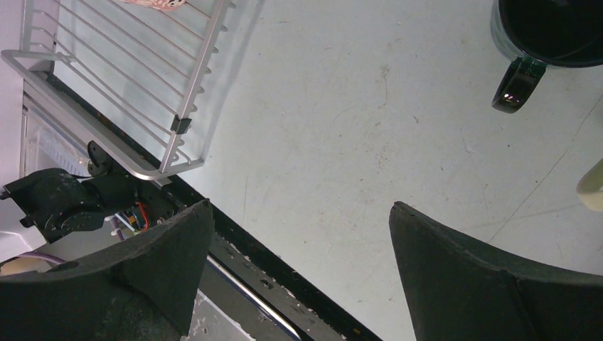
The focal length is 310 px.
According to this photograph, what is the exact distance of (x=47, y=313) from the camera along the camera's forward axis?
0.053 meters

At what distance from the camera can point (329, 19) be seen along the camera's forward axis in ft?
1.013

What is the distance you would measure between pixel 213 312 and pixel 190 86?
14.25 inches

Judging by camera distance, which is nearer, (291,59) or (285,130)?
(291,59)

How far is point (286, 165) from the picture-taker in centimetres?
37.2

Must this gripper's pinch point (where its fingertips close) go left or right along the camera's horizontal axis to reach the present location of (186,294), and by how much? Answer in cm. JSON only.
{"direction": "left", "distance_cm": 4.2}

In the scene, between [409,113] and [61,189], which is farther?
[61,189]

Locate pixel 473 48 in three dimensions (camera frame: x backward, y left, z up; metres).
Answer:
(-0.264, -0.147, 0.106)

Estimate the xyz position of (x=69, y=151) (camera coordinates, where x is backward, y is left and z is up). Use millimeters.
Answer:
(-555, 429, 35)

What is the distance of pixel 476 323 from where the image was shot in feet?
0.244

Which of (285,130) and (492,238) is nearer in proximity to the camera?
(492,238)

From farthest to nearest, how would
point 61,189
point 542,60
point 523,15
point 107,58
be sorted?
point 107,58, point 61,189, point 523,15, point 542,60

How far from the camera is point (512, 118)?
0.865 ft

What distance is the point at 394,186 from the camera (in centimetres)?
32.2

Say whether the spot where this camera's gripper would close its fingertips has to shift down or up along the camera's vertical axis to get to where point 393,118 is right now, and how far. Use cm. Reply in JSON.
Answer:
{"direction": "up", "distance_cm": 6.9}

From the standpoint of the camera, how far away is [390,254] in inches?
13.50

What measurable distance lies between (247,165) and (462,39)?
0.888 ft

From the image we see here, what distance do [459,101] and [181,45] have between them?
337mm

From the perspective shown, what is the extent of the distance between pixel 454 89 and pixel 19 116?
767 mm

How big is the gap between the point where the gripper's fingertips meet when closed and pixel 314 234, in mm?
237

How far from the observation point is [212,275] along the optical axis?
18.60 inches

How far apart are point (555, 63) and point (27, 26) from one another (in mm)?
603

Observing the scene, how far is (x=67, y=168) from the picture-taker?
57.1 centimetres

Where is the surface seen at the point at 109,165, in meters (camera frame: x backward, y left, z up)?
(-0.493, 0.315, 0.008)

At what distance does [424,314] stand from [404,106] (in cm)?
23.1

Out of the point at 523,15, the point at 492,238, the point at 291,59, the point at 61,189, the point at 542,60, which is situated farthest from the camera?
the point at 61,189

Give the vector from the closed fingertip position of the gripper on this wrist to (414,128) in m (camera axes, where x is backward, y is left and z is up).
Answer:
(-0.150, -0.110, 0.058)
